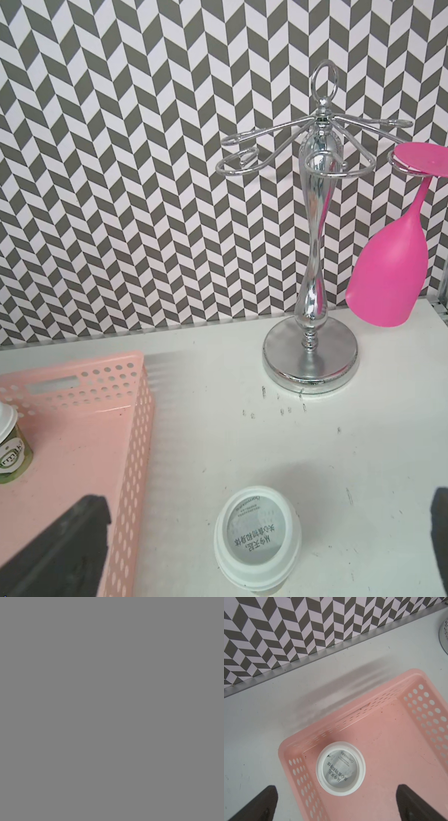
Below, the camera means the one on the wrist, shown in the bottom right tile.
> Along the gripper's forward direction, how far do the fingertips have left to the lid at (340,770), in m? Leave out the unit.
0.067
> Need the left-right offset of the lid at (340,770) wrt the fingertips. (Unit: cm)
right: 1.6
